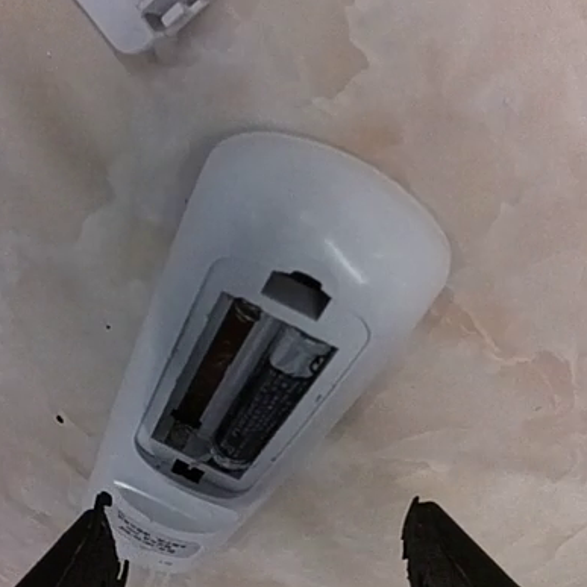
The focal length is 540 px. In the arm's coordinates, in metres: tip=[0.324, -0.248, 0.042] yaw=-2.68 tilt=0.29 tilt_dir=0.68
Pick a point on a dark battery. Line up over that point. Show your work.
Dark battery: pixel (290, 366)
Where the gripper would land: (281, 469)
Gap right in the picture ≈ 0.002 m
Gap up in the picture ≈ 0.030 m
Picture right, in the arm's axes = (cos(yaw), sin(yaw)) = (cos(-2.68), sin(-2.68)) = (-0.895, -0.445)
Picture up, in the arm's axes = (-sin(yaw), cos(yaw)) = (0.445, -0.895)
Move = gap right × picture right + gap up × picture up = 0.002 × (-0.895, -0.445) + 0.030 × (0.445, -0.895) = (0.012, -0.028) m
Target = tip + move = (0.324, -0.248) + (0.012, -0.028) = (0.336, -0.276) m
Distance to move = √(0.012² + (-0.028)²) = 0.030 m
Lined up already (within 0.02 m)? 0.030 ≥ 0.02, so no
